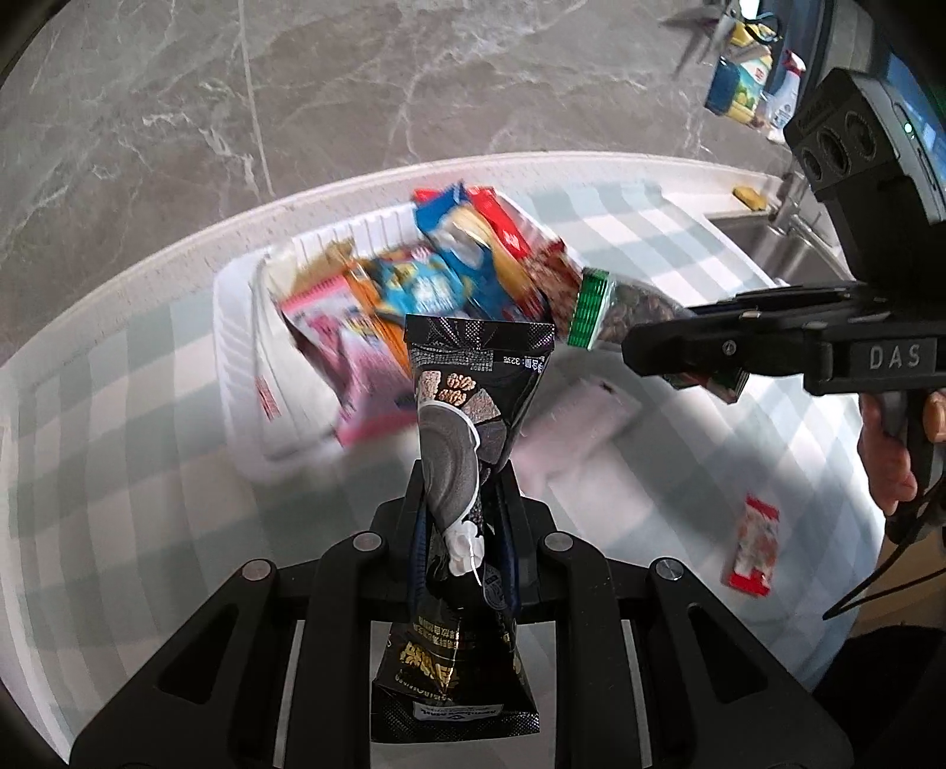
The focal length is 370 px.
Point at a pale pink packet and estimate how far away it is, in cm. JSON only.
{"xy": [592, 409], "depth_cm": 22.2}
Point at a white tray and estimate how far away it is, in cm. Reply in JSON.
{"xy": [271, 447], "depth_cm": 18.1}
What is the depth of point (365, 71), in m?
0.198
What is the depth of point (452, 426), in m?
0.101
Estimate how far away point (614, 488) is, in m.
0.205
